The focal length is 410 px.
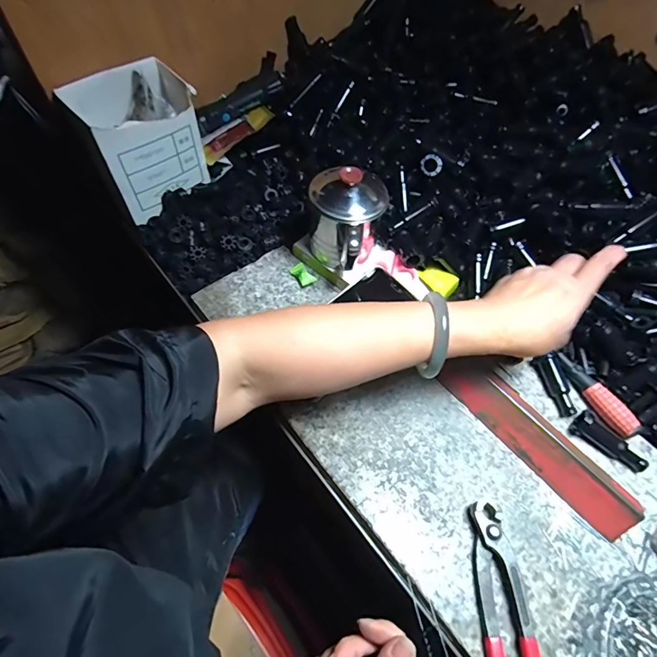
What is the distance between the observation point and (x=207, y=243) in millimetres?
514

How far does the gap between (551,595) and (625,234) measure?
0.36 m

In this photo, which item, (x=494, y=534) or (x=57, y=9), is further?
(x=57, y=9)

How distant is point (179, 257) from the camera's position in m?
0.52

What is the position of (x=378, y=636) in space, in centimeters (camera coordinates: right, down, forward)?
(3.4, 21.1, 28.2)

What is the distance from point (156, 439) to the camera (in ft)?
0.74

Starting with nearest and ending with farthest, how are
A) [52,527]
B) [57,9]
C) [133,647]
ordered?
1. [52,527]
2. [133,647]
3. [57,9]

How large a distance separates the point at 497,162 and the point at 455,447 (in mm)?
346

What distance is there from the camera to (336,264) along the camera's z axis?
1.567 ft

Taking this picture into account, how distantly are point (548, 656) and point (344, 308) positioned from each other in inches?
11.84

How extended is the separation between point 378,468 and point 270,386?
149 millimetres

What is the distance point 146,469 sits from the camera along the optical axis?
0.23 metres

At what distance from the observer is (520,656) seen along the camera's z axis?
30.5 centimetres

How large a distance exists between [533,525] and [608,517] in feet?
0.20

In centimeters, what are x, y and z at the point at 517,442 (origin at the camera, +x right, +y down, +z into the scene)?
(17.8, 10.7, 38.8)

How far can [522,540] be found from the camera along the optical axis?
1.144 feet

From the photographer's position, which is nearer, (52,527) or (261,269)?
(52,527)

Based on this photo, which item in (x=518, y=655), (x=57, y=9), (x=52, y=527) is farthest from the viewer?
(x=57, y=9)

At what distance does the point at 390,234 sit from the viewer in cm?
47.7

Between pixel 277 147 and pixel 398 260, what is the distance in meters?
0.25

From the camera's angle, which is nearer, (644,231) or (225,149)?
(644,231)

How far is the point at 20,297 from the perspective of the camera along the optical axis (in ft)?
3.49

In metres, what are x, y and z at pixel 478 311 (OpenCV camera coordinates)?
(0.121, -0.013, 0.331)
